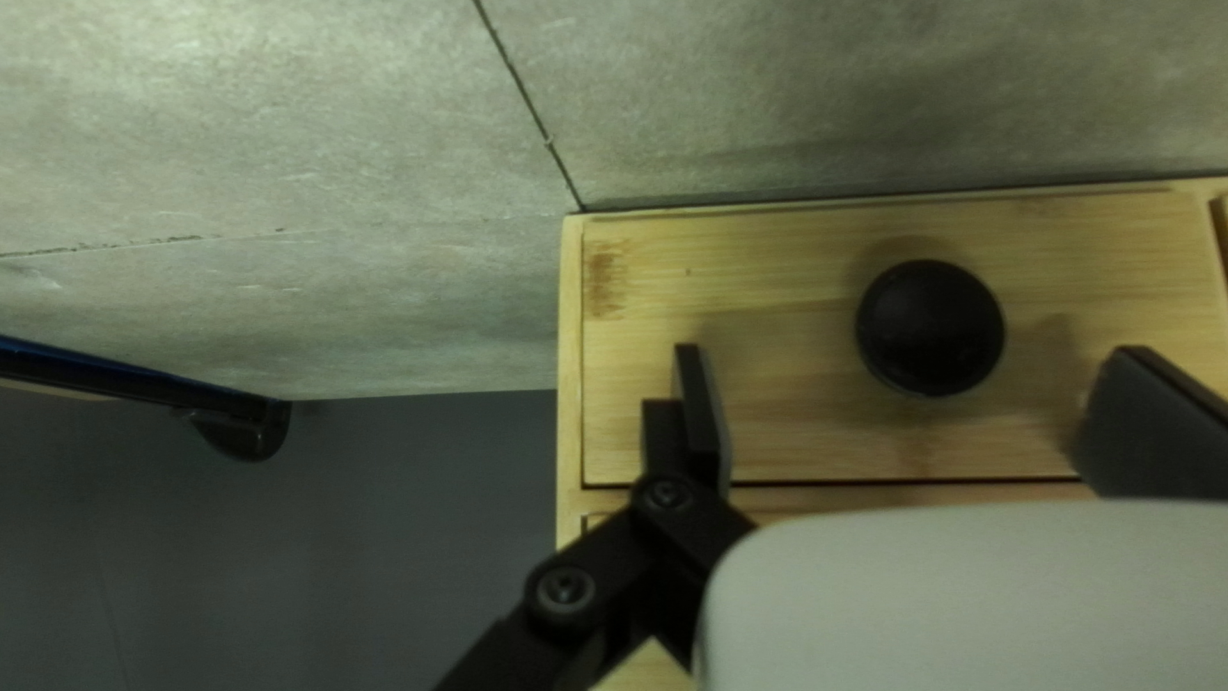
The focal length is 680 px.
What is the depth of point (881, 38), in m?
0.127
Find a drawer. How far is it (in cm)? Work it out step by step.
Pixel: (739, 279)
Edge pixels: (887, 198), (903, 479)
Apparent size = √((903 − 887)² + (479 − 198)²) = 281 px
Real size ≈ 7.4 cm
Depth = focal length × real size ÷ apparent size = 680 × 7.4 ÷ 281 = 17.9 cm
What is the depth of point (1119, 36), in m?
0.128
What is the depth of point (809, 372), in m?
0.174
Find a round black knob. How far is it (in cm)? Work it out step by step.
Pixel: (931, 327)
Edge pixels: (906, 392), (955, 265)
Apparent size = √((955 − 906)² + (392 − 265)²) = 136 px
Real size ≈ 3.2 cm
Depth = focal length × real size ÷ apparent size = 680 × 3.2 ÷ 136 = 16.0 cm
